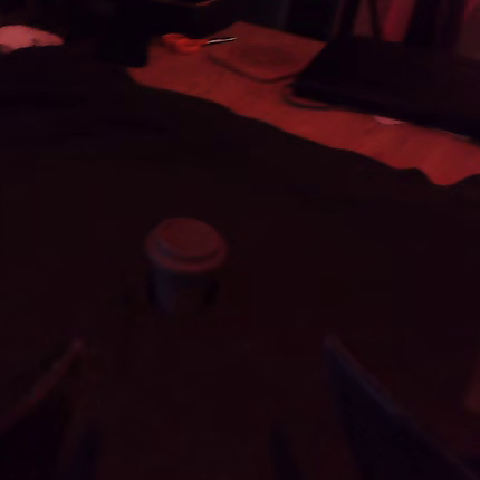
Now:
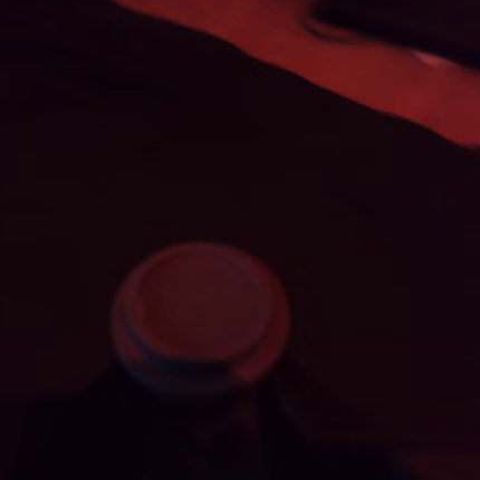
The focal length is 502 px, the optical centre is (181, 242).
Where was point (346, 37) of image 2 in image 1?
[317, 105]
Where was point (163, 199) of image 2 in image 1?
[158, 190]
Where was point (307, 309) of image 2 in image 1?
[259, 256]
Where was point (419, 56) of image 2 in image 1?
[376, 118]
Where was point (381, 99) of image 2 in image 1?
[340, 142]
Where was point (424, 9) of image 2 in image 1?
[380, 85]
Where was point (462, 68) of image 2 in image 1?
[411, 125]
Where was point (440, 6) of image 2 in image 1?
[393, 83]
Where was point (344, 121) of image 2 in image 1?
[305, 150]
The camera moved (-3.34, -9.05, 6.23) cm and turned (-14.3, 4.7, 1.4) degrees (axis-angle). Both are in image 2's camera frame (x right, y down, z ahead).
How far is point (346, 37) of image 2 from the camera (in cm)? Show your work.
In image 1: (317, 105)
Lens distortion: small
Corrected for the turn = (317, 105) rotated by (14.3, -4.7, -1.4) degrees = (280, -42)
Shift in y = -42 - 37 = -79 px
Pixels from centre = -42 - 242 = -284 px
Depth = (focal length · move down - pixels from centre · move ahead) / shift = (502 · (-9.05) - (-284) · 6.23) / (-79) = (-4543.1 - (-1769.32)) / (-79) = -2773.78 / (-79) = 35.1 cm
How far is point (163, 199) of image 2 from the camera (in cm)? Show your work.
In image 1: (158, 190)
Lens distortion: small
Corrected for the turn = (158, 190) rotated by (14.3, -4.7, -1.4) degrees = (111, 57)
Shift in y = 57 - 199 = -142 px
Pixels from centre = 57 - 242 = -185 px
Depth = (focal length · move down - pixels from centre · move ahead) / shift = (502 · (-9.05) - (-185) · 6.23) / (-142) = (-4543.1 - (-1152.55)) / (-142) = -3390.55 / (-142) = 23.9 cm
